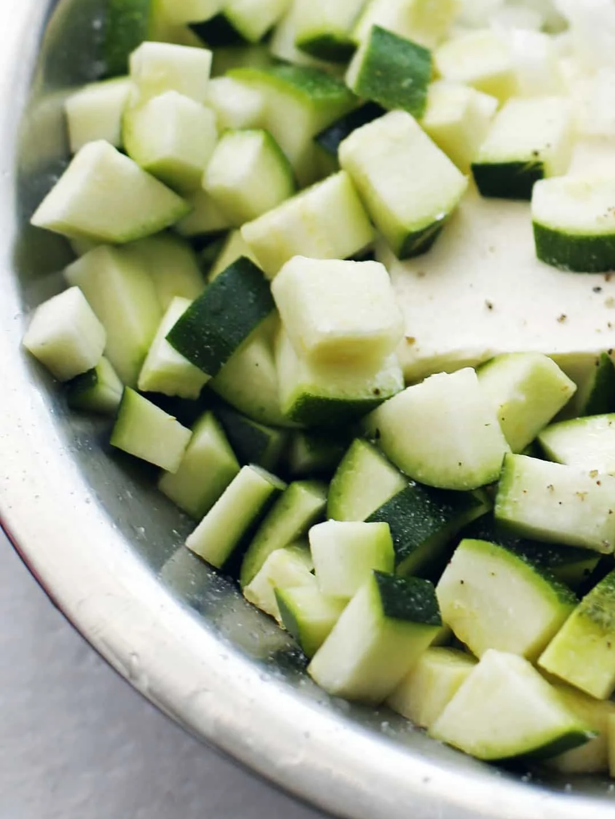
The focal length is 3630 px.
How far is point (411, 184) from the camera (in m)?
0.581
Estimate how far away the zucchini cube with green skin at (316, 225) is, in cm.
57.7
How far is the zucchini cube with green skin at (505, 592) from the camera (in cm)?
55.2
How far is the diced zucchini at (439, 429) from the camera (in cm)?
55.9
